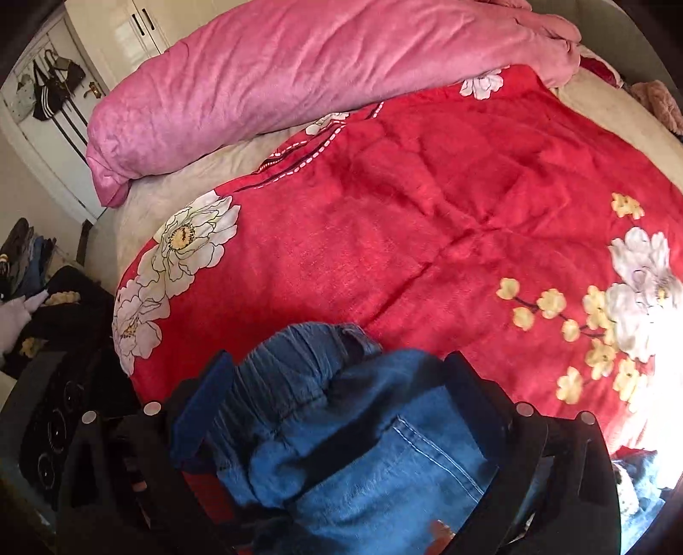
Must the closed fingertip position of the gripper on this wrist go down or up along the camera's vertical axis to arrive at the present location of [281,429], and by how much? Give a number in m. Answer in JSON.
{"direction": "down", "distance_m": 0.022}

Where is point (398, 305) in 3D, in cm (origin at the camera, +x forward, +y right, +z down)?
(15.3, 3.5, 1.4)

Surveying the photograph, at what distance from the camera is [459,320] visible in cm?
13.9

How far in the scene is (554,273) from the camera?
13.1cm

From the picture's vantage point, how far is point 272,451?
0.09 m

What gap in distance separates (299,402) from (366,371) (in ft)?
0.09

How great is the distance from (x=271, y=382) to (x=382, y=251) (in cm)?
11.4

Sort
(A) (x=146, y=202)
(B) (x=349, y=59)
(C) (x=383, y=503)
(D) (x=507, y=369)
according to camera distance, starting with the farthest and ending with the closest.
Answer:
(A) (x=146, y=202)
(B) (x=349, y=59)
(D) (x=507, y=369)
(C) (x=383, y=503)

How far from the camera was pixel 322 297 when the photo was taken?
164 mm

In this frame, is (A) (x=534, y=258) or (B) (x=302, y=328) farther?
(A) (x=534, y=258)

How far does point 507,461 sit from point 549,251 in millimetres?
152

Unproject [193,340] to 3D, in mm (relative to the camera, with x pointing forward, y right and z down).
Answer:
(171, -109, 45)

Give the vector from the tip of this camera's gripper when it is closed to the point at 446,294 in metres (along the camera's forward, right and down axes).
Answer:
(0.020, 0.064, -0.029)

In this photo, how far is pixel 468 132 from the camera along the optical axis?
0.20 m

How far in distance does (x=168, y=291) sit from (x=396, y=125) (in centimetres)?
26.8

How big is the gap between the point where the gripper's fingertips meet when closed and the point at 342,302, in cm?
3.9

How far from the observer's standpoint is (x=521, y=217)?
157 millimetres

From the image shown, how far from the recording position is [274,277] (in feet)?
0.57

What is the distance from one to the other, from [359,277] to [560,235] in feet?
0.52

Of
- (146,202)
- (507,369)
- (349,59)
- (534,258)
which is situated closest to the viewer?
(507,369)

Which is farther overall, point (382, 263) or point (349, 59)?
point (349, 59)

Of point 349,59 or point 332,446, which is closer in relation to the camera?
point 332,446

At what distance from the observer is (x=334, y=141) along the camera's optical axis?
0.24m

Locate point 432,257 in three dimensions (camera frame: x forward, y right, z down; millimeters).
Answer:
(165, 62, -16)

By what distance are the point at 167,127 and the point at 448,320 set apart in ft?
1.21

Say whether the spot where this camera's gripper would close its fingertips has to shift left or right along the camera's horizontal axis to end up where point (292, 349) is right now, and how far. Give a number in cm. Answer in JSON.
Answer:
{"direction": "left", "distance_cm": 2.0}

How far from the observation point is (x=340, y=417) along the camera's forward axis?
88 mm
